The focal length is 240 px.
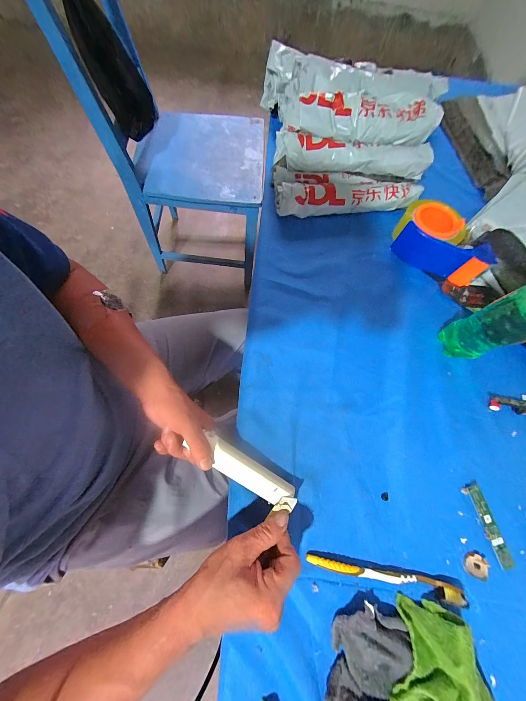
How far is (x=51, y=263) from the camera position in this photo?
297 mm

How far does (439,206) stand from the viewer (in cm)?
41.4

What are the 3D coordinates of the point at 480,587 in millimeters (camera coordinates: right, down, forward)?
(262, 286, 290)

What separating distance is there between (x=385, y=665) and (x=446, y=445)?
253 mm

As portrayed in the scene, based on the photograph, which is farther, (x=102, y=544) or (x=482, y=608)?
(x=102, y=544)

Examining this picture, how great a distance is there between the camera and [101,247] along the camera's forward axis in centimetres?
119.7

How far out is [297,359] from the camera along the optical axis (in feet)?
1.24

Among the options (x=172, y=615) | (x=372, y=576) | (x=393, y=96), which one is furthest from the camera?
(x=393, y=96)

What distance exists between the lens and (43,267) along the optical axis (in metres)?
0.28

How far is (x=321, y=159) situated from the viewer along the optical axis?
0.43m

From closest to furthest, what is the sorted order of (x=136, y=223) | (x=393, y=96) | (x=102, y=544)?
(x=102, y=544) < (x=393, y=96) < (x=136, y=223)

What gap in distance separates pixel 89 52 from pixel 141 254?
2.259 ft

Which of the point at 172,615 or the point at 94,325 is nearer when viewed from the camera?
the point at 172,615

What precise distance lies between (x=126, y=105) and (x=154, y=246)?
15.97 inches

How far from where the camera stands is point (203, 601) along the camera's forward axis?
220mm

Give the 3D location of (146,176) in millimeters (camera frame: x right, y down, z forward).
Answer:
(-347, -519, 718)

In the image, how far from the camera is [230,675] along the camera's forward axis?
257 millimetres

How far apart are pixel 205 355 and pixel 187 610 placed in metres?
0.36

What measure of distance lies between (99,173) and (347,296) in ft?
5.23

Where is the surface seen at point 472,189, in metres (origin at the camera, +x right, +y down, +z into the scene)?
(0.433, -0.333, 0.497)

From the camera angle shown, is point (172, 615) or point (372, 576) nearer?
point (172, 615)

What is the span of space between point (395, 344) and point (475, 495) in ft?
0.72

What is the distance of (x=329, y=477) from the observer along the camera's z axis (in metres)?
0.32
